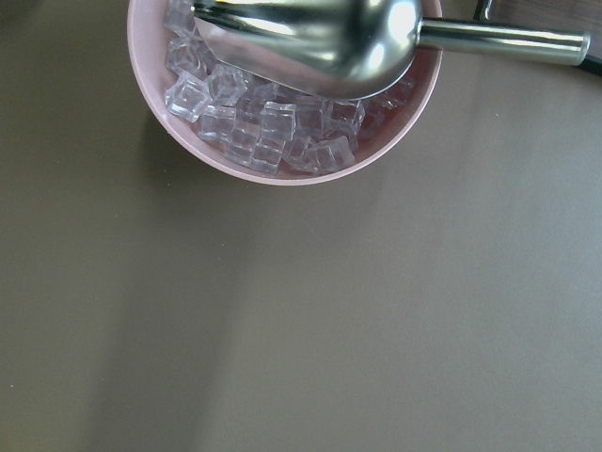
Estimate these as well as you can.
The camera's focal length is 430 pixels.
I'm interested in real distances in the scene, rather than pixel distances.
I'd like to know the distance between the spot at pixel (49, 361) and the spot at pixel (276, 401).
186 mm

How far is the spot at pixel (566, 253) from me, looking through this camera?
378 mm

Measure the spot at pixel (128, 400) to the spot at pixel (566, 253), straight line.
390 mm

Report the depth value at the spot at pixel (57, 312).
353 mm

Give me the range from the camera to the spot at pixel (49, 361).
350 mm

The spot at pixel (435, 116) is how far from the camera?
379 mm

Distance of the spot at pixel (128, 400) from the lens?
352 mm

